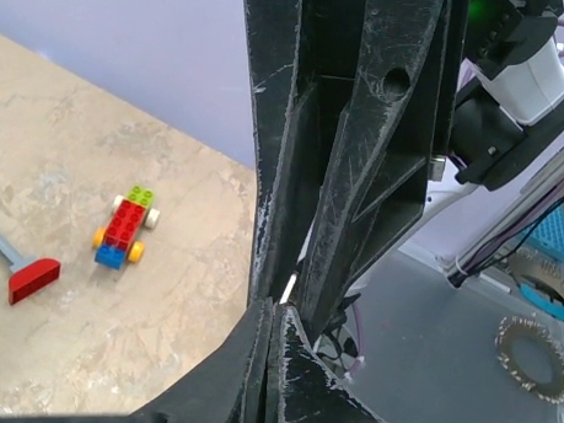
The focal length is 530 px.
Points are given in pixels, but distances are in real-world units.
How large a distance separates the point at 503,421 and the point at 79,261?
65.2cm

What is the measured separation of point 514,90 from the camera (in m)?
0.45

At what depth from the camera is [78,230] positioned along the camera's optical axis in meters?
0.71

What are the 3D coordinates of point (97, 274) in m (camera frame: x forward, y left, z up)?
(0.678, 0.234, -0.081)

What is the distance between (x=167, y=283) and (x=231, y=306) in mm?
92

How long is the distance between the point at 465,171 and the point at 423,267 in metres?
0.44

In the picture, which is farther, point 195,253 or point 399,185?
point 195,253

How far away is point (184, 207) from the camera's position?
2.647 ft

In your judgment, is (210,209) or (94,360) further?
(210,209)

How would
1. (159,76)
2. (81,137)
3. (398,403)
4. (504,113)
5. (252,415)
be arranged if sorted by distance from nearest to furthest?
(252,415) → (504,113) → (398,403) → (81,137) → (159,76)

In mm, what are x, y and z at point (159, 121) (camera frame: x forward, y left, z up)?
(908, 207, 153)

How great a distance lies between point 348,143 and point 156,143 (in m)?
0.75

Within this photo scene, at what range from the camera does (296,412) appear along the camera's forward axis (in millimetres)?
76

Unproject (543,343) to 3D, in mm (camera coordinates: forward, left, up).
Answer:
(920, -471, -237)

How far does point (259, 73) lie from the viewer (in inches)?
6.66

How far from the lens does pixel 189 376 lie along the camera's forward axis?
3.64 inches

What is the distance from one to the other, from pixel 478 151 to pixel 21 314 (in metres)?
0.53

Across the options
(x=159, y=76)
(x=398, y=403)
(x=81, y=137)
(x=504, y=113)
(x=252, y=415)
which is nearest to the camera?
(x=252, y=415)

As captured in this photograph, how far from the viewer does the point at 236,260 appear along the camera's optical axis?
782mm

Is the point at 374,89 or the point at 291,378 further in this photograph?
the point at 374,89

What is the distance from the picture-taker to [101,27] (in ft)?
2.80

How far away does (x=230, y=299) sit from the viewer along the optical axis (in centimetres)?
73.3

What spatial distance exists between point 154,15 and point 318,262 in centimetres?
75.6
